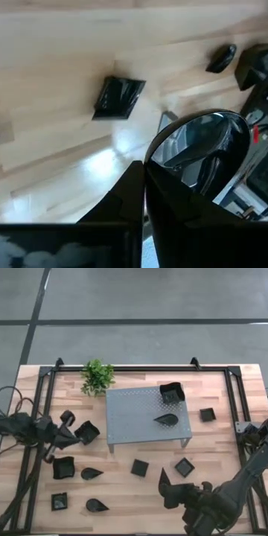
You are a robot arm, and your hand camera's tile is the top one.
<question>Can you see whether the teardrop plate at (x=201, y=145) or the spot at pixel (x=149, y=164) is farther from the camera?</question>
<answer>The teardrop plate at (x=201, y=145).</answer>
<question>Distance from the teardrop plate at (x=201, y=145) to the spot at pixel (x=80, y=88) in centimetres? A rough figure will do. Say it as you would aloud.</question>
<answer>Eighteen centimetres.</answer>
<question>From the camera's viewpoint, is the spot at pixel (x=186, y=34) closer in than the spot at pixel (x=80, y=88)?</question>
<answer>No.</answer>
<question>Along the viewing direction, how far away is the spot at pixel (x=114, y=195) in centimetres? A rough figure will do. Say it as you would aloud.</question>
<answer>Seven centimetres.</answer>
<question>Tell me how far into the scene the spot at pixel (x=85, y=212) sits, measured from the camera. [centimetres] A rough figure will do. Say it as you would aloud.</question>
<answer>Forty-eight centimetres.</answer>
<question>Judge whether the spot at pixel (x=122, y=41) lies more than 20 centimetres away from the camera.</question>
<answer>Yes.</answer>
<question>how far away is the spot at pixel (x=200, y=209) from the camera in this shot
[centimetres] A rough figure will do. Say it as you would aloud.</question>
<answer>Six centimetres.</answer>
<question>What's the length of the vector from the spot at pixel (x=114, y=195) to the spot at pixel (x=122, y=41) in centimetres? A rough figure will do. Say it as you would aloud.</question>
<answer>Twenty-three centimetres.</answer>
